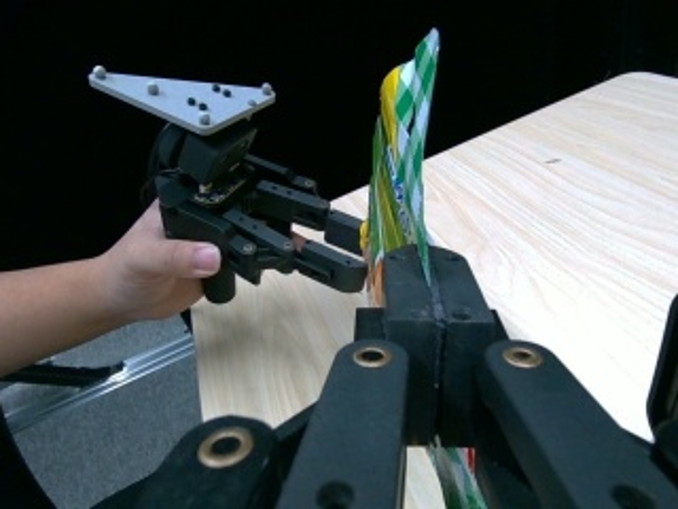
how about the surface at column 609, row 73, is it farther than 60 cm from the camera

Yes.

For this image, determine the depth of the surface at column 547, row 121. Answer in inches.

20.1 in.

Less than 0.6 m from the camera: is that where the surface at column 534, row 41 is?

No.

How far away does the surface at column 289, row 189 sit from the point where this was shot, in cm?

30.8 cm.

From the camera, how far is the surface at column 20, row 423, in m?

1.325 m.

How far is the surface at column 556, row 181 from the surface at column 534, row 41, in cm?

112.1 cm.

